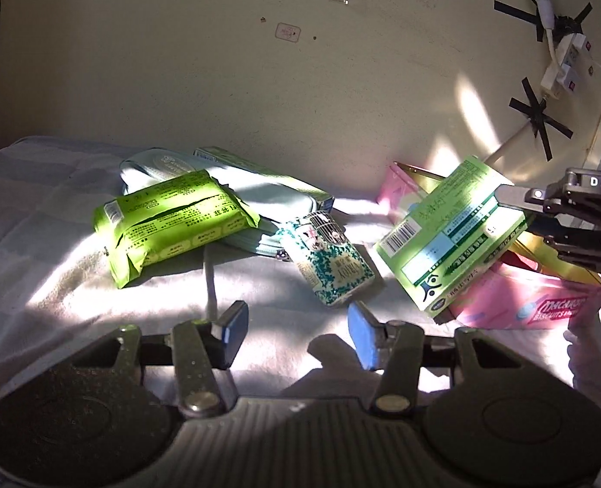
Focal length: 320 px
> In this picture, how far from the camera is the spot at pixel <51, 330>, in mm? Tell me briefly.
The depth of the spot at pixel <51, 330> is 151 mm.
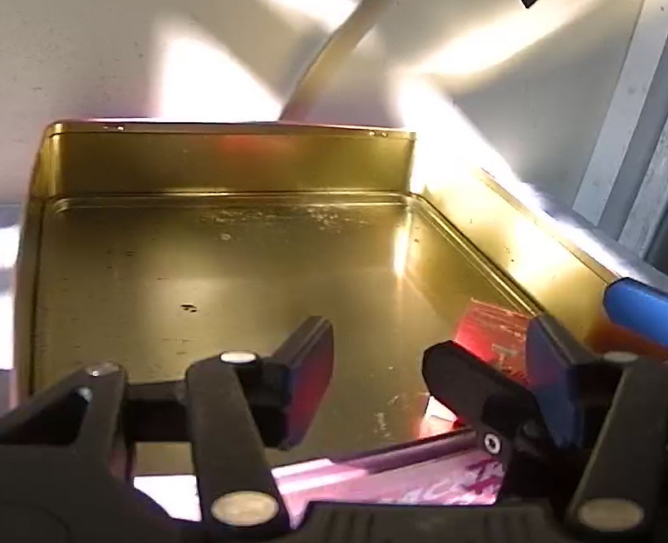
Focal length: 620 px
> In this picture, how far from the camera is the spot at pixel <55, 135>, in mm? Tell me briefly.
The depth of the spot at pixel <55, 135> is 386 mm.
